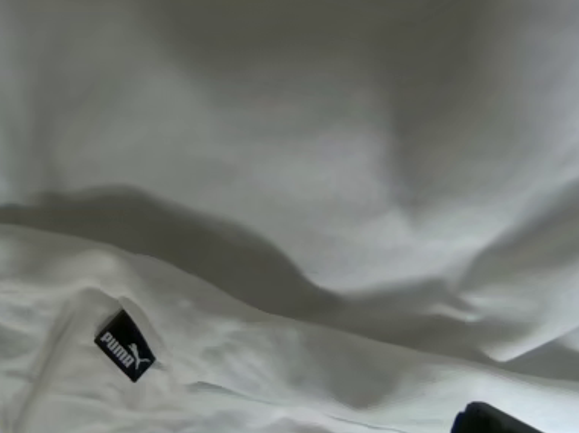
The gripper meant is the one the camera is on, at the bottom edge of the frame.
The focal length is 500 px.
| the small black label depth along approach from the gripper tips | 5 centimeters |
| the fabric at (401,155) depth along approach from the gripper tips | 6 centimeters |
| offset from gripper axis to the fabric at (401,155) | 5 centimeters to the right; 4 centimeters up |
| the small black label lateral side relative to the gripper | left |
